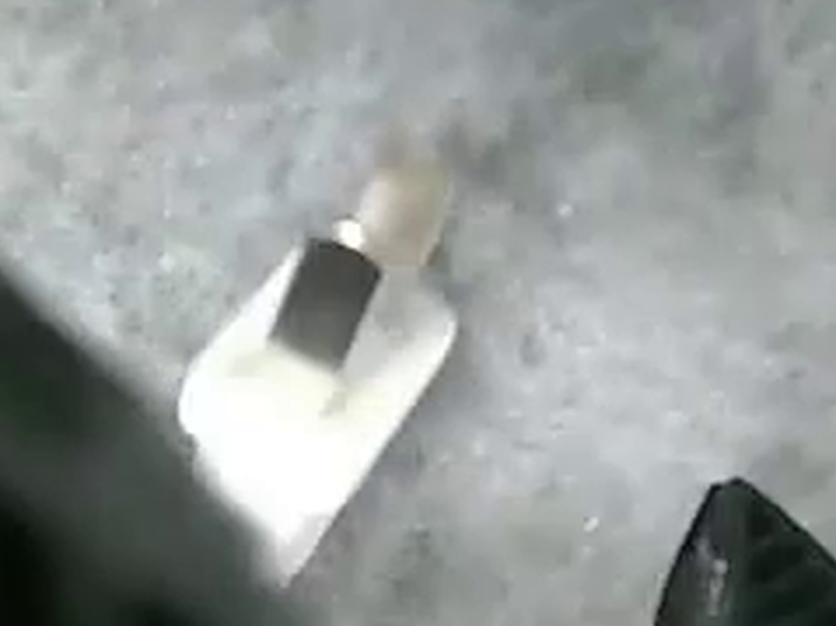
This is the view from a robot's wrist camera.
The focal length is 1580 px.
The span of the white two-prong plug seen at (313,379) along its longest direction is 3.3 cm.
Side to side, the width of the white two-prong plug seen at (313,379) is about 1.7 cm.
